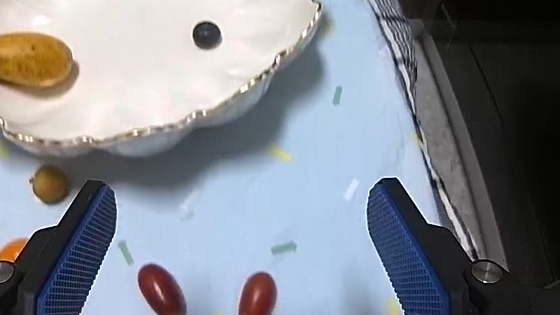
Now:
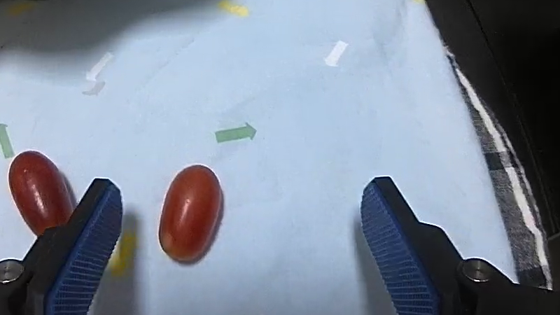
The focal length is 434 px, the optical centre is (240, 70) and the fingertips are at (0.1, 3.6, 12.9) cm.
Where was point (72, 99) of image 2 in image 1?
[172, 223]
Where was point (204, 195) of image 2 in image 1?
[266, 290]
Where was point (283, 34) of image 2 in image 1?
[316, 175]
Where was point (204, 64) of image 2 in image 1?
[263, 199]
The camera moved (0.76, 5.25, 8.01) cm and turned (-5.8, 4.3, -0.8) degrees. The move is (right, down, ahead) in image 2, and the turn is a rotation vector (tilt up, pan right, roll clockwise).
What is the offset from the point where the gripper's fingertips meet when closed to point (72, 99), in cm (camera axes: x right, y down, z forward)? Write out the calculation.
In image 1: (172, 223)
Lens distortion: too large to triangulate
Estimated depth: about 16.0 cm
Right of the camera: about -6.6 cm
Down from the camera: about 1.1 cm
Offset = (right, down, depth) - fingertips = (-6.6, 1.1, 16.0) - (0.1, 3.6, 12.9) = (-6.7, -2.5, 3.1) cm
Is that point where the fingertips would close? no
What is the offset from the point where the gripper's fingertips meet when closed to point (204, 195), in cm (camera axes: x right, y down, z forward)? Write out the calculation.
In image 1: (266, 290)
Lens distortion: too large to triangulate
Estimated depth: about 12.7 cm
Right of the camera = (x - centre x) * depth / focal length = (204 - 240) * 12.7 / 434 = -1.1 cm
Down from the camera = (y - centre y) * depth / focal length = (195 - 70) * 12.7 / 434 = 3.7 cm
Offset = (right, down, depth) - fingertips = (-1.1, 3.7, 12.7) - (0.1, 3.6, 12.9) = (-1.2, 0.1, -0.2) cm
Is that point where the fingertips would close? yes
